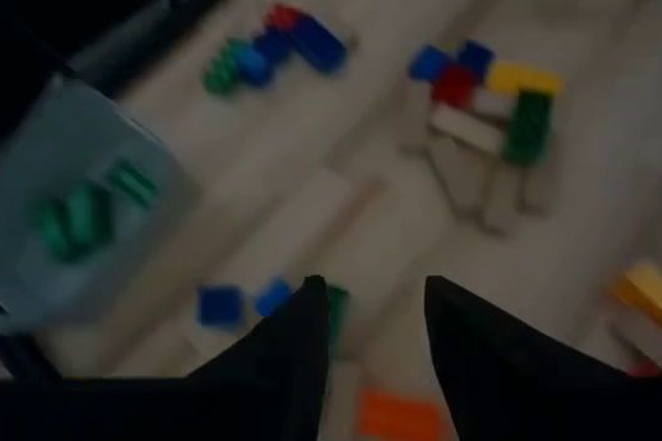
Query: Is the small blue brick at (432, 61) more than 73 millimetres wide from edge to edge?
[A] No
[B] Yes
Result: [A] No
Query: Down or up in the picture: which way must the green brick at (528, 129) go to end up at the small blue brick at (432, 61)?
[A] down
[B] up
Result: [B] up
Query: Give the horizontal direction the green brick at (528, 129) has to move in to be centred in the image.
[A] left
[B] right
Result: [A] left
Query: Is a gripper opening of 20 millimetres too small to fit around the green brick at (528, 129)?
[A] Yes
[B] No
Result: [A] Yes
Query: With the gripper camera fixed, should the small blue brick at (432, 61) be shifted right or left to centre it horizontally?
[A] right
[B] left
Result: [B] left
